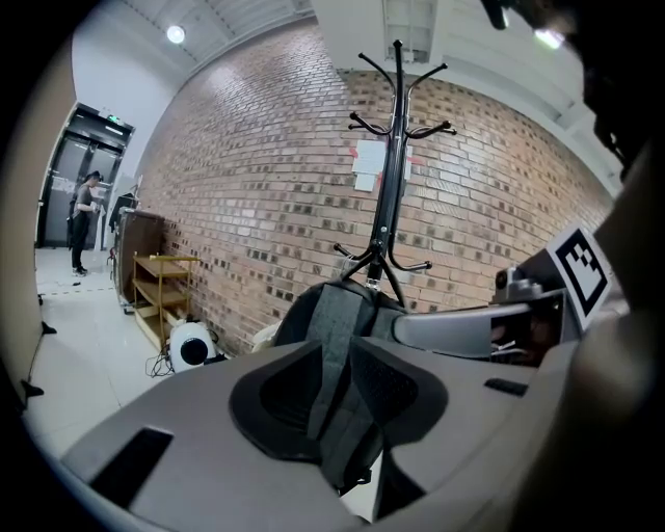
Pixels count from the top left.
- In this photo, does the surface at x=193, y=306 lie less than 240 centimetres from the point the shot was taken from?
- Yep
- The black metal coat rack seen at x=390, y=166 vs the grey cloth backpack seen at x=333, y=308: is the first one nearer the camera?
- Nope
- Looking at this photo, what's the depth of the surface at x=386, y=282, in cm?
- The depth is 70.0 centimetres.
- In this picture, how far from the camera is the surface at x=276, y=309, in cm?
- About 82.8 centimetres from the camera.
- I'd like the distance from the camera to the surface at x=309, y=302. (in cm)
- The surface at x=309, y=302 sits about 23.8 centimetres away.
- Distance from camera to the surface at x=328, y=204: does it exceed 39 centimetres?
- Yep
